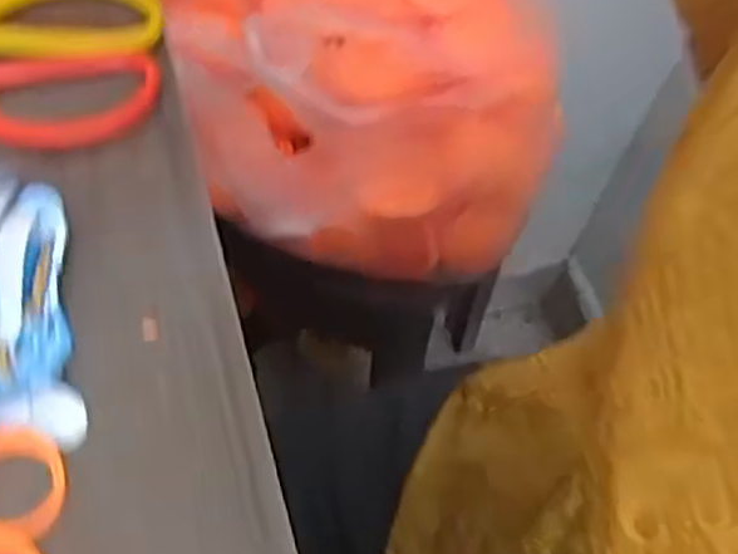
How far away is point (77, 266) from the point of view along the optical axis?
326mm

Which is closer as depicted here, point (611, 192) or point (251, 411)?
point (251, 411)

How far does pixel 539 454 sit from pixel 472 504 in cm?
3.6

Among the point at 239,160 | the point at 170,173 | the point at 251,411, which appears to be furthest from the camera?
the point at 239,160

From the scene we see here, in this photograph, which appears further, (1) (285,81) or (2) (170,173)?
(1) (285,81)

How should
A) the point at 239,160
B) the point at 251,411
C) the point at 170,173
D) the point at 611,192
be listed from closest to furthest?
the point at 251,411 < the point at 170,173 < the point at 239,160 < the point at 611,192

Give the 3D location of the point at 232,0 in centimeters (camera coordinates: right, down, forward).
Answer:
(-9.7, -19.3, 64.3)

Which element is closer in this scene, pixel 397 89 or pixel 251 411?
pixel 251 411

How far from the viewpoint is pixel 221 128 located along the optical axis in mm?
591

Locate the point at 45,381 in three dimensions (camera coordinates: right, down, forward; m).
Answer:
(-0.109, 0.035, 0.301)

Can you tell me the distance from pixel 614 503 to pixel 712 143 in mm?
87

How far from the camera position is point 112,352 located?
0.315 metres

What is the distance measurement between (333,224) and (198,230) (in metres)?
0.249

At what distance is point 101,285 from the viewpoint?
32.5 cm

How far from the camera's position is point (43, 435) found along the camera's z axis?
0.295 m

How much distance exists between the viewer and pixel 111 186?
0.344 metres

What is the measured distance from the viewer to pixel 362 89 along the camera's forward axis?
1.972ft

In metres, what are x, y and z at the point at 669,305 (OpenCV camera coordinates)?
(0.066, 0.006, 0.225)

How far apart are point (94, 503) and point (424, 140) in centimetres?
36.8

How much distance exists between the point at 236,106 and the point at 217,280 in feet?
0.920

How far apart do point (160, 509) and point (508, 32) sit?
0.439 m

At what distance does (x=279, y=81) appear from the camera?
23.53 inches

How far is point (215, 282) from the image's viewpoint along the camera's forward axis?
34.0 cm
